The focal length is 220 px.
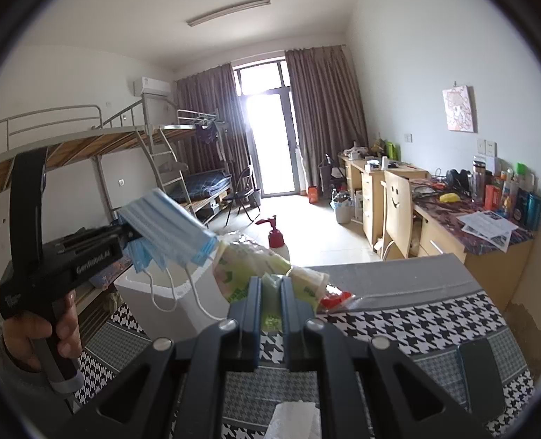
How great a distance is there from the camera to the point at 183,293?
0.810 ft

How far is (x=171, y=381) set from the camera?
50 millimetres

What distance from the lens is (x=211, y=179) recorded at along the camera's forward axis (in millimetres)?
3530

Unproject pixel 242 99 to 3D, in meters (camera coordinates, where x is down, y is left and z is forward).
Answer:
(-2.241, 0.514, 3.507)

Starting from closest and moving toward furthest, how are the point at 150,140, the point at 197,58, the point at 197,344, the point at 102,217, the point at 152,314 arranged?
the point at 197,344
the point at 152,314
the point at 150,140
the point at 102,217
the point at 197,58

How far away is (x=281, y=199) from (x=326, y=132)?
1446mm

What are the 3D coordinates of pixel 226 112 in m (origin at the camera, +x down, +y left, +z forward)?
(-1.950, 0.794, 3.499)

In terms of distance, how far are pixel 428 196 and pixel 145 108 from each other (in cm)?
238.9

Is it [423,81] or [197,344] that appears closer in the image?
[197,344]

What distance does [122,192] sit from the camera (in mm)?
2422

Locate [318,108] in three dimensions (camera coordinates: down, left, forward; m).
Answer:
(-1.895, -0.806, 3.249)

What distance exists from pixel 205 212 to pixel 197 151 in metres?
1.44

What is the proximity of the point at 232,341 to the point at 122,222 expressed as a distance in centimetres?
16.8

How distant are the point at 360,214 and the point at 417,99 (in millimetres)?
1503

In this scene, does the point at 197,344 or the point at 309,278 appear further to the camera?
the point at 309,278

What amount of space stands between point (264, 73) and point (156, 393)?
429.8 cm

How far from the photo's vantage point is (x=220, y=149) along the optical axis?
11.128 ft

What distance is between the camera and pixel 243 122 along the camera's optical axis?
353.6cm

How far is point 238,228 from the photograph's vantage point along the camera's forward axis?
2.88 meters

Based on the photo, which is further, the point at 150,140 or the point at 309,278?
the point at 150,140

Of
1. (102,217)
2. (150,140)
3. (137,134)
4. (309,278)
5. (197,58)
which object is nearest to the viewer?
(309,278)

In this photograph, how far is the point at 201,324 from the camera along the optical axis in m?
0.27

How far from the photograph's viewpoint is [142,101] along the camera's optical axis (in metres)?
1.61
